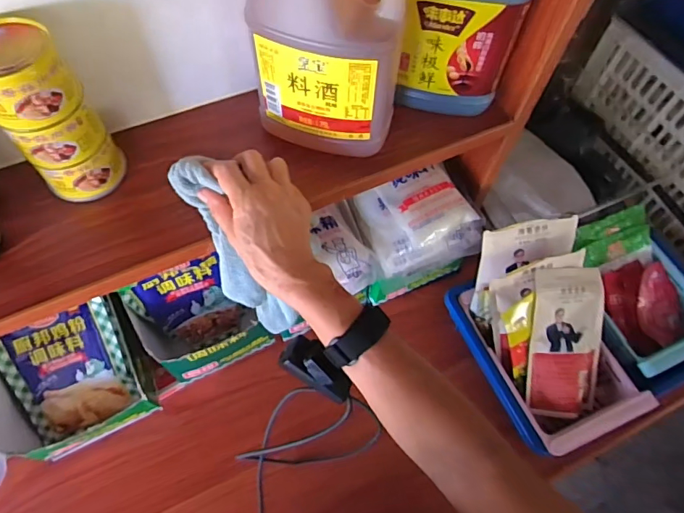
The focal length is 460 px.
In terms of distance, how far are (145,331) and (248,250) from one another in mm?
283

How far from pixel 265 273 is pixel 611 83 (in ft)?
2.308

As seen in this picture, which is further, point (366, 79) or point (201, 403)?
point (201, 403)

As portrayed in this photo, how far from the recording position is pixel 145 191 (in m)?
0.457

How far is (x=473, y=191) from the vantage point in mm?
634

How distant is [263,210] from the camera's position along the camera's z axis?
1.292 ft

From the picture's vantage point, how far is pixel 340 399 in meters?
0.419

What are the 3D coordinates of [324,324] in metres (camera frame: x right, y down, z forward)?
(-0.015, 0.059, 0.391)

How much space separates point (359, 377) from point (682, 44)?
0.715m

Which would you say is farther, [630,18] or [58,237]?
[630,18]

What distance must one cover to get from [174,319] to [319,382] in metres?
0.276

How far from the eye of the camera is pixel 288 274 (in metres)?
0.391

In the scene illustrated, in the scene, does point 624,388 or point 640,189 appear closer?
point 624,388

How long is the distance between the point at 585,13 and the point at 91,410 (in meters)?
0.698

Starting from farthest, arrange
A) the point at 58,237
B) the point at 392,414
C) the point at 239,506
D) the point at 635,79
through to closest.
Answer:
1. the point at 635,79
2. the point at 239,506
3. the point at 58,237
4. the point at 392,414

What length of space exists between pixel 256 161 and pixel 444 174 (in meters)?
0.306

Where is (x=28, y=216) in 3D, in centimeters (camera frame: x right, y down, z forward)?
(-30.1, -3.9, 43.8)

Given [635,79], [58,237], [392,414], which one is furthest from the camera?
[635,79]

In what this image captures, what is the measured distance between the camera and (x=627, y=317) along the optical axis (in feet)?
2.195

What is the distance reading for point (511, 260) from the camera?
605mm

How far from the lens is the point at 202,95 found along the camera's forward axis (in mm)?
510

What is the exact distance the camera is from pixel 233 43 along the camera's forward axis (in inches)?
18.42

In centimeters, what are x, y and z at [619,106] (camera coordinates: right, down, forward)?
(46.5, -25.1, 76.3)
